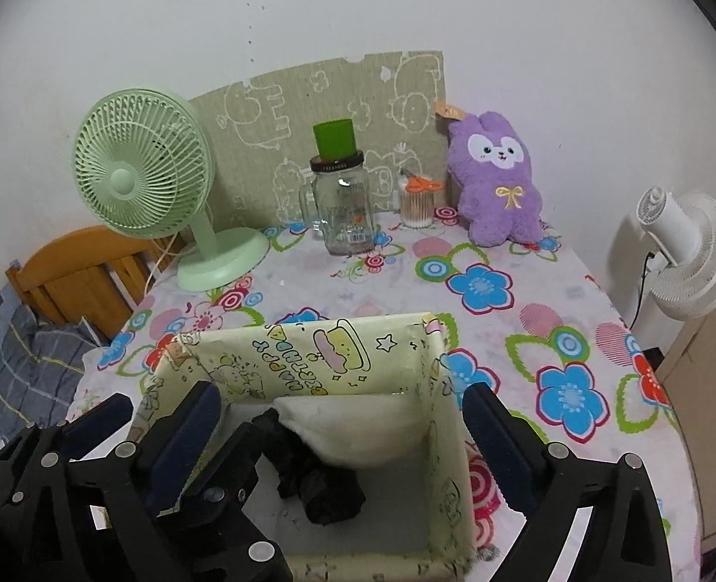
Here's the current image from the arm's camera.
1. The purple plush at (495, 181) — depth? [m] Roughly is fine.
0.38 m
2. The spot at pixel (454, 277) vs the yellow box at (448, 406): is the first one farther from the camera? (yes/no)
Yes
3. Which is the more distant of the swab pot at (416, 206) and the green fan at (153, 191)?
The swab pot
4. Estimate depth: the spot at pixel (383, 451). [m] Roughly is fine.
0.18 m
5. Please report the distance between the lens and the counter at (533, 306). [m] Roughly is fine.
0.31 m
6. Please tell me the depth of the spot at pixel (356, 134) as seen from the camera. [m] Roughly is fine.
0.46 m
